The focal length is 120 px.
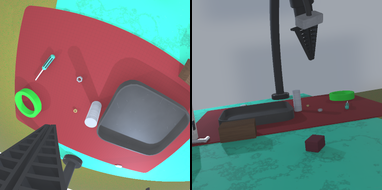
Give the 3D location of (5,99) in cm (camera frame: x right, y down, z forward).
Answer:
(-164.8, 7.6, 174.3)

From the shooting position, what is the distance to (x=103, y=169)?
474mm

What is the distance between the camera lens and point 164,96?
0.254 meters

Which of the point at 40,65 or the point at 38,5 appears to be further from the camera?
the point at 38,5

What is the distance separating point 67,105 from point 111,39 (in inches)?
8.43

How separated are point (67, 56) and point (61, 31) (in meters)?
0.065

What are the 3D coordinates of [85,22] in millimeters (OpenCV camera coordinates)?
(-18, -159, 226)

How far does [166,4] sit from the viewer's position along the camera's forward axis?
0.569ft

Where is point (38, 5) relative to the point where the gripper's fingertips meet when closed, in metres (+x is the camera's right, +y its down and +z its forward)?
(-0.570, -1.072, 0.834)

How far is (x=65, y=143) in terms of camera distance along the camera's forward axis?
420 millimetres

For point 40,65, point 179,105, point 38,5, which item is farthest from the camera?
point 38,5

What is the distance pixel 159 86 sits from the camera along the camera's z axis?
26.0 cm

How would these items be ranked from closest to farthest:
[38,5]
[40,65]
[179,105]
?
[179,105]
[40,65]
[38,5]

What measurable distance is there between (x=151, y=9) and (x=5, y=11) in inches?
73.74

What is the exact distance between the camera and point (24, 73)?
0.314m

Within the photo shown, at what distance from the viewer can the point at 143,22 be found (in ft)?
0.677

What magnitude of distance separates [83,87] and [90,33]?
5.28 inches

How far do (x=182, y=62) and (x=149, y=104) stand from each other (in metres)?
0.136

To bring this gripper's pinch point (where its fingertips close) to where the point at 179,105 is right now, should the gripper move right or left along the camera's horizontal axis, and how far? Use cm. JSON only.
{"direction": "right", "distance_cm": 27.2}

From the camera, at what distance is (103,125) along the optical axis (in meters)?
0.339

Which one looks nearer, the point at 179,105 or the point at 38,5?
the point at 179,105

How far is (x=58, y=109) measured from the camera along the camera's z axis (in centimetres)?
35.0

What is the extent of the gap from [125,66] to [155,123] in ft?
0.610

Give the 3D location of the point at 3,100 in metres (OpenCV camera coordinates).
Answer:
(-1.747, 0.113, 1.782)

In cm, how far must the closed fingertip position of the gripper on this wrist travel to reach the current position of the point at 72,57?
18.6
